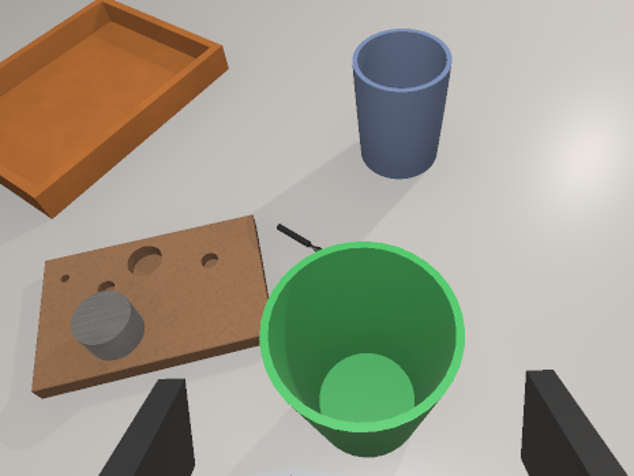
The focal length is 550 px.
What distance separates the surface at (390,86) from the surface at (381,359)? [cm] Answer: 17
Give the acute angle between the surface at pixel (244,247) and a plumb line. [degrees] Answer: 90
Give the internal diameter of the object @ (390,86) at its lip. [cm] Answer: 5
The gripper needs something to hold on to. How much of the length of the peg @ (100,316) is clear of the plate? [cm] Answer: 2
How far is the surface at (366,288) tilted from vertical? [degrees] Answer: 8
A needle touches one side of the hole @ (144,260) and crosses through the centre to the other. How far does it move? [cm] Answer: 2
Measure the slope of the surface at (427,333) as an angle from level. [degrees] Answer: 82
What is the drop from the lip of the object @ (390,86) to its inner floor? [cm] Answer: 7
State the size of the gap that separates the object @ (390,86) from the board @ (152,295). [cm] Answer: 8
